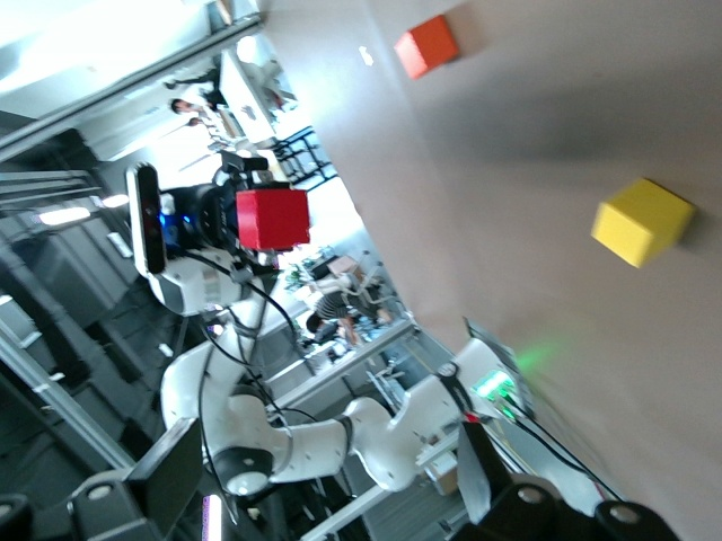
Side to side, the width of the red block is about 6.2 centimeters.
